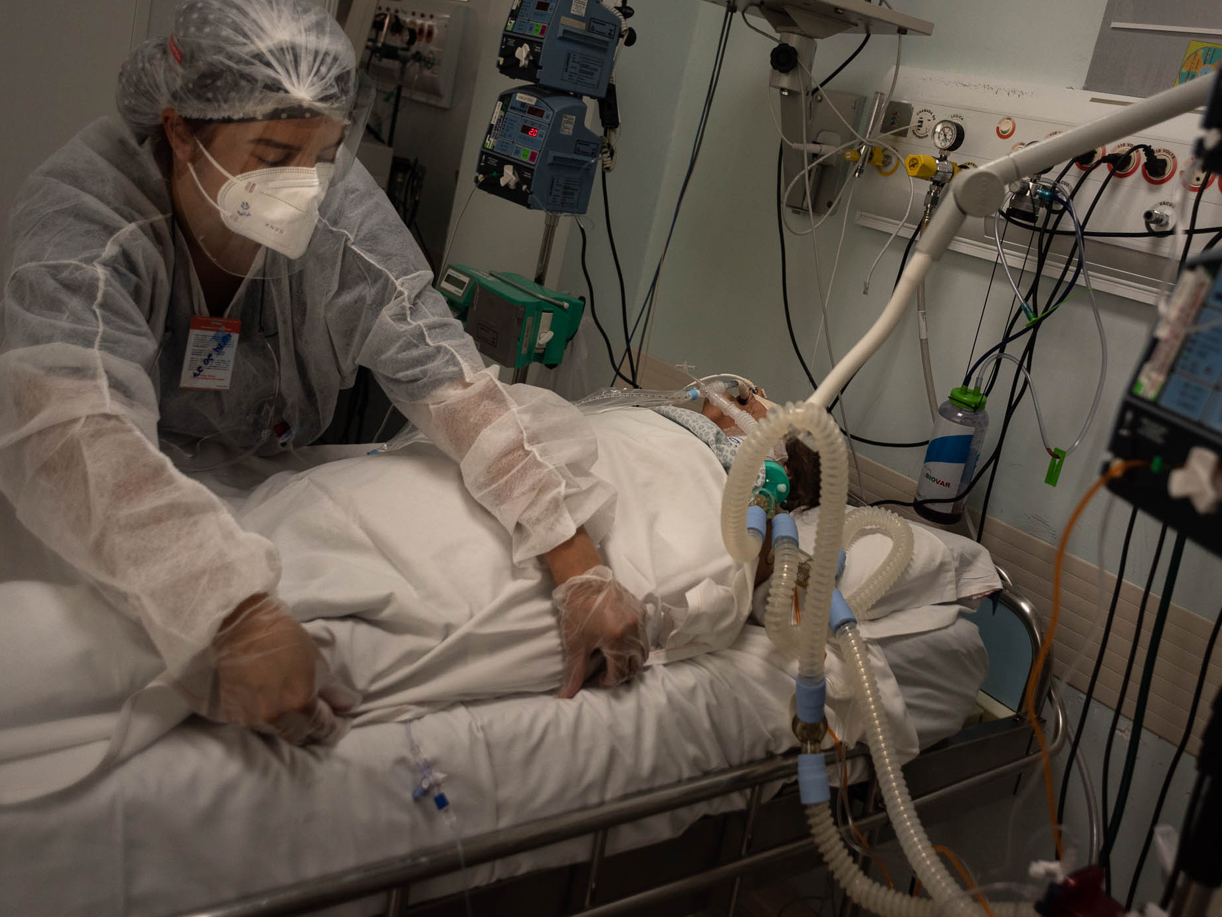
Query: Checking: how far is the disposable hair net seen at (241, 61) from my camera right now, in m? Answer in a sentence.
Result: From where the picture was taken, the disposable hair net seen at (241, 61) is about 1.23 m away.
